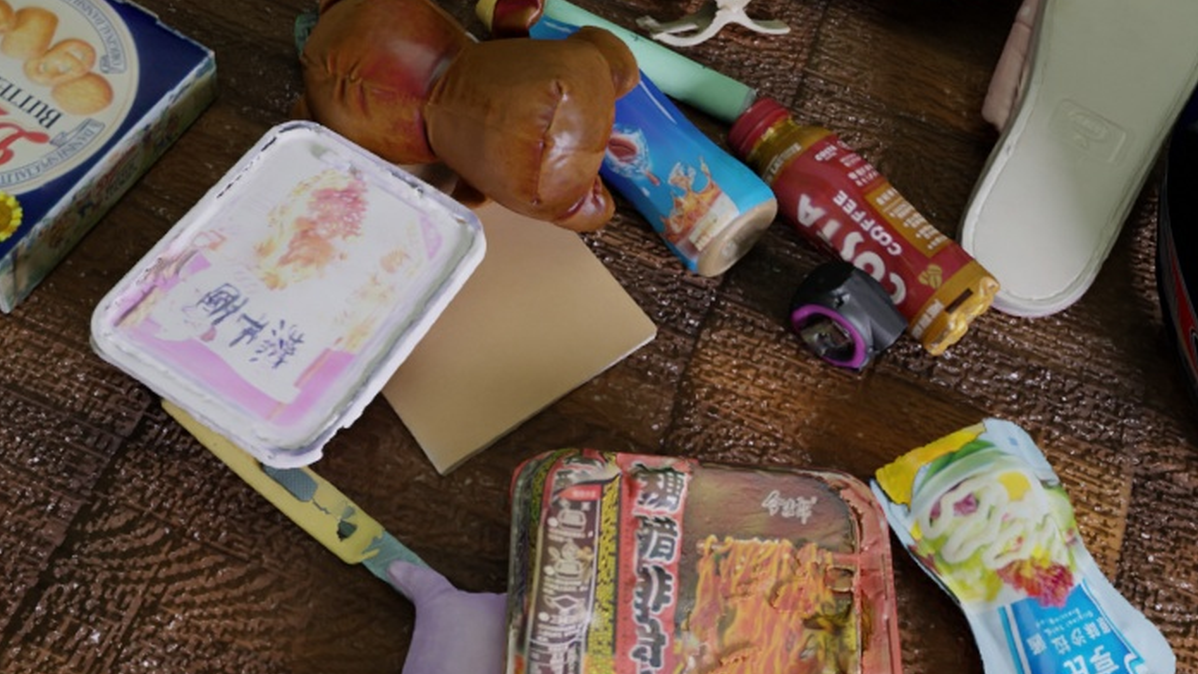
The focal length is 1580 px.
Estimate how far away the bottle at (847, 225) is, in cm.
91.0
